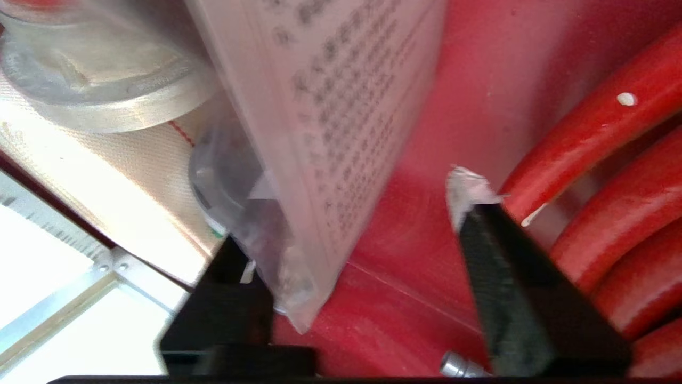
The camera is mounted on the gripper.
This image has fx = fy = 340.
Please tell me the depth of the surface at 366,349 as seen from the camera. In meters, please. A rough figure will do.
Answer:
0.42 meters
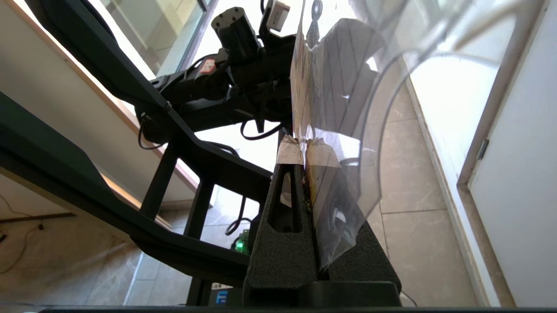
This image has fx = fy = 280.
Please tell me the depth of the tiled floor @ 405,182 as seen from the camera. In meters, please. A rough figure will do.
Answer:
1.49 meters
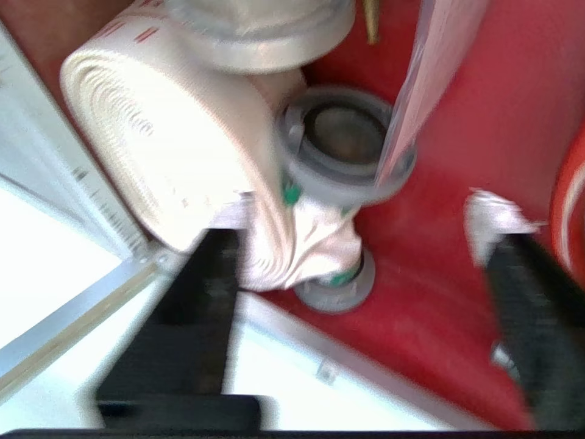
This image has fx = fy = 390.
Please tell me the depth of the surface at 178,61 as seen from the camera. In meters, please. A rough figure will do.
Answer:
0.25 meters
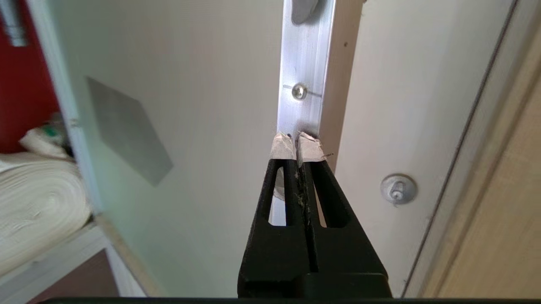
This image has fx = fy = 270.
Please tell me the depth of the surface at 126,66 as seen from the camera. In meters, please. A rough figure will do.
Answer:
0.36 meters
